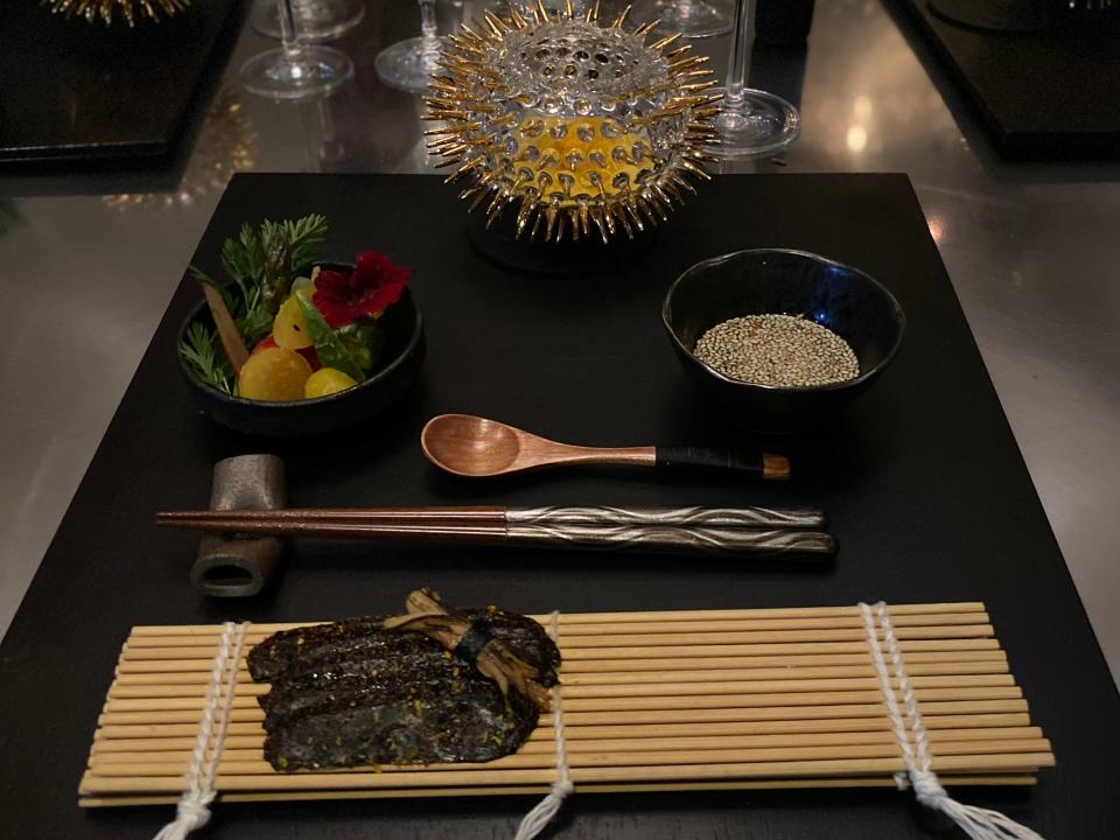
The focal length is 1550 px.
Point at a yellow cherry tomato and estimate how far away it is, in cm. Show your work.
Location: (273, 376)
Opposite edges: (237, 382), (310, 369)
Size in pixels = √((310 - 237)² + (382 - 369)²) = 74 px
True size ≈ 2.7 cm
Distance from the camera = focal length × true size / size in pixels = 1550 × 2.7 / 74 = 56.6 cm
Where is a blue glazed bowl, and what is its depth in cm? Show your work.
Location: (329, 405)
Opposite edges: (205, 412), (422, 356)
Size in pixels = √((422 - 205)² + (412 - 356)²) = 224 px
True size ≈ 8.1 cm
Distance from the camera = focal length × true size / size in pixels = 1550 × 8.1 / 224 = 56.0 cm
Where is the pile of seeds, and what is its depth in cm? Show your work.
Location: (777, 351)
Opposite edges: (697, 343), (859, 363)
Size in pixels = √((859 - 697)² + (363 - 343)²) = 163 px
True size ≈ 6.3 cm
Distance from the camera = focal length × true size / size in pixels = 1550 × 6.3 / 163 = 59.9 cm
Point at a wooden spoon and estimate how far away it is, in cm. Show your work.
Location: (539, 453)
Opposite edges: (420, 442), (788, 467)
Size in pixels = √((788 - 420)² + (467 - 442)²) = 369 px
True size ≈ 13.6 cm
Distance from the camera = focal length × true size / size in pixels = 1550 × 13.6 / 369 = 57.1 cm
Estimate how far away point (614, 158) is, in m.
0.621
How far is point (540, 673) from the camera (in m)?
0.497
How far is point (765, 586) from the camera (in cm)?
53.5
